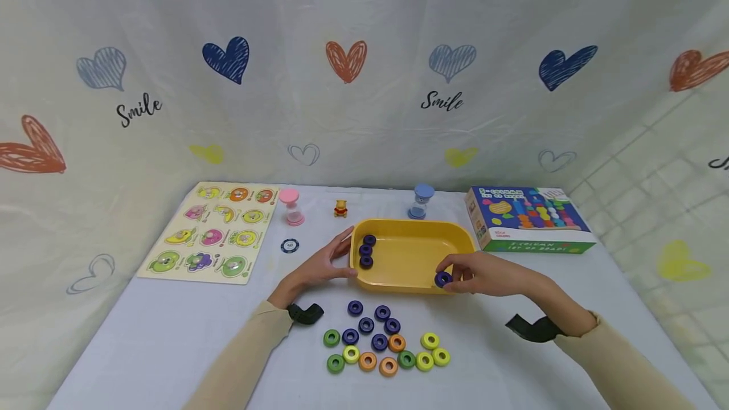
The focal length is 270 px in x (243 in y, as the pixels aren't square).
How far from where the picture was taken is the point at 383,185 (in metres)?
0.74

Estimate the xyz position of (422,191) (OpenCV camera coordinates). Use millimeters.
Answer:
(147, -33, 589)

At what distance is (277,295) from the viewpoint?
1.495 feet

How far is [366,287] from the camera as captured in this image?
20.56 inches

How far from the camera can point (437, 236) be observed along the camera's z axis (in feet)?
1.89

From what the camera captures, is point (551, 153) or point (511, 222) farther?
point (551, 153)

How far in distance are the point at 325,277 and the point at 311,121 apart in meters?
0.37

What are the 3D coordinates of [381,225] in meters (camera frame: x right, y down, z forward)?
(0.056, 0.049, 0.584)

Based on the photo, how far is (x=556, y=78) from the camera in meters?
0.50

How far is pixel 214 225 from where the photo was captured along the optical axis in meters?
0.62

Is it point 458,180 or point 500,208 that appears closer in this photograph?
point 500,208

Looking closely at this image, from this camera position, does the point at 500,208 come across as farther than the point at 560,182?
No

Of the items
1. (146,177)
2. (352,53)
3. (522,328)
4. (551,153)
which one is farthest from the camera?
(551,153)

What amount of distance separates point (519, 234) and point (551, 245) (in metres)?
0.08

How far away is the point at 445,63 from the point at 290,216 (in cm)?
47.2

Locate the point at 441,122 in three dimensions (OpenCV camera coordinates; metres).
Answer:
(0.190, -0.204, 0.594)

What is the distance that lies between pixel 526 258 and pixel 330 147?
1.759 ft

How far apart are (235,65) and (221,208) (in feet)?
1.16

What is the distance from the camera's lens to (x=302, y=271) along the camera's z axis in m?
0.49

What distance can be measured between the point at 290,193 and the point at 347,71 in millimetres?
288

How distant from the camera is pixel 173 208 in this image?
0.66 m

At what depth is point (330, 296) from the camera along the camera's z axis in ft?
1.67

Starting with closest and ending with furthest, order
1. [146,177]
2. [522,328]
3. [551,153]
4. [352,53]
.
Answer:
[522,328] → [352,53] → [146,177] → [551,153]
